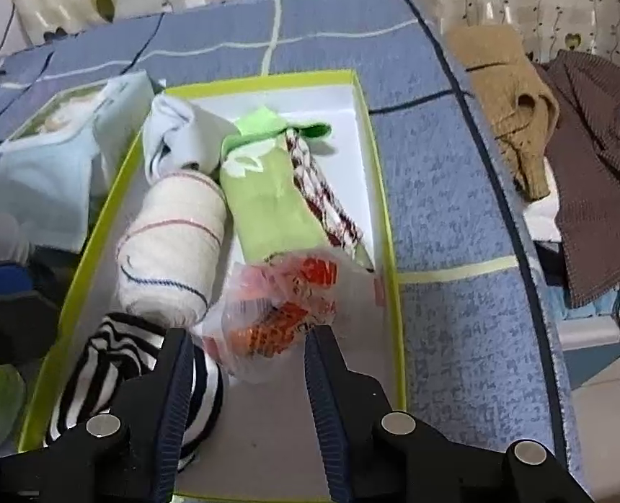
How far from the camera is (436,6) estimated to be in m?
0.595

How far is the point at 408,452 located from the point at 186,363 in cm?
5.9

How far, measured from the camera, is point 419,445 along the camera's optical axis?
0.075 metres

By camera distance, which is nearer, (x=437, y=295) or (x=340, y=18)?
(x=437, y=295)

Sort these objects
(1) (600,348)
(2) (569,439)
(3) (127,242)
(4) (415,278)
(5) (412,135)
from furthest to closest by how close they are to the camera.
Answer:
1. (1) (600,348)
2. (5) (412,135)
3. (4) (415,278)
4. (3) (127,242)
5. (2) (569,439)

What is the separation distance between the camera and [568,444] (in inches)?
6.11

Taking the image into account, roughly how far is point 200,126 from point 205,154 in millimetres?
16

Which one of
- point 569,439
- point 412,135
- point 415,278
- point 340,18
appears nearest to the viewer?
point 569,439

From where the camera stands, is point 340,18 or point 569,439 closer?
point 569,439

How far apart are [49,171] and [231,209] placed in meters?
0.111

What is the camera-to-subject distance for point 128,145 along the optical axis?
274mm

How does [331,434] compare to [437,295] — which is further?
[437,295]

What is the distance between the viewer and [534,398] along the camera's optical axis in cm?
17.1

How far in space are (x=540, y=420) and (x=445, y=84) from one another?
0.259 m

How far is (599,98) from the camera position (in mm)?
620

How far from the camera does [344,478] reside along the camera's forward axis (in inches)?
2.86

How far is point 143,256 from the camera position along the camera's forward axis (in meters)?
0.192

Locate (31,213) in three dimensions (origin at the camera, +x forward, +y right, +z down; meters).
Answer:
(0.225, -0.165, -0.021)

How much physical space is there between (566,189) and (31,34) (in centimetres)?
87.8

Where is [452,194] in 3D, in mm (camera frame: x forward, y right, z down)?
(257, 87, -33)

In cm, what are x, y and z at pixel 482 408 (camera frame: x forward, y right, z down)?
(17.5, 7.7, 6.8)

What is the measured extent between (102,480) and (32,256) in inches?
7.64

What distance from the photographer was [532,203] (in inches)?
21.06
